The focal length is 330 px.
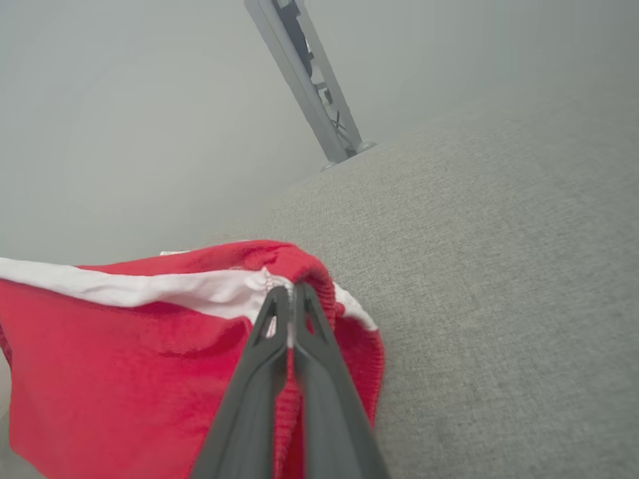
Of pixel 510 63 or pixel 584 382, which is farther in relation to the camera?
pixel 510 63

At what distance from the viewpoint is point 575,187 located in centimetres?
18.3

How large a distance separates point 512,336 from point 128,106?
25.52 inches

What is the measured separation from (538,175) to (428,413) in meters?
0.150

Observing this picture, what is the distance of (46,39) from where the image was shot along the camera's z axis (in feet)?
1.595

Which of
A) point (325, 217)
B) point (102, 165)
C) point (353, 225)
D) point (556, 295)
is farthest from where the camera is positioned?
point (102, 165)

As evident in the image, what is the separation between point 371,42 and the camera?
0.534 meters

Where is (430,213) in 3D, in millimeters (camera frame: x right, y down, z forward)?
(69, -15, 216)

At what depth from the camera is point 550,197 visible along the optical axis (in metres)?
0.184

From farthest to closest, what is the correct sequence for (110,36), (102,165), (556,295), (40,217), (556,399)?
1. (40,217)
2. (102,165)
3. (110,36)
4. (556,295)
5. (556,399)

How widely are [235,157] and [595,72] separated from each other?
20.41 inches

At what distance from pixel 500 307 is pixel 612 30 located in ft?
1.995

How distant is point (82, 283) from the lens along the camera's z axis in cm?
17.8

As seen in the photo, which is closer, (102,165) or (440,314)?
(440,314)

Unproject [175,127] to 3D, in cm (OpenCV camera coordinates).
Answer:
(-26.1, -20.3, 58.6)

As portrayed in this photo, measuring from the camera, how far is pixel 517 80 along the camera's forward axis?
30.4 cm

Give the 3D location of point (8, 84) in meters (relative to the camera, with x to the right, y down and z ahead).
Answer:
(-0.531, -0.269, 0.517)

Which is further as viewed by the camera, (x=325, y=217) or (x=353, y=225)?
(x=325, y=217)

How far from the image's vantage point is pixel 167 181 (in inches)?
25.48

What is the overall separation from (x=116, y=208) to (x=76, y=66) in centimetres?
27.3

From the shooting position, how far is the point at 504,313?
0.483ft

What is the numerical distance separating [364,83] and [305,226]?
395 millimetres

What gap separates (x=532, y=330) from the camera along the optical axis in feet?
0.450
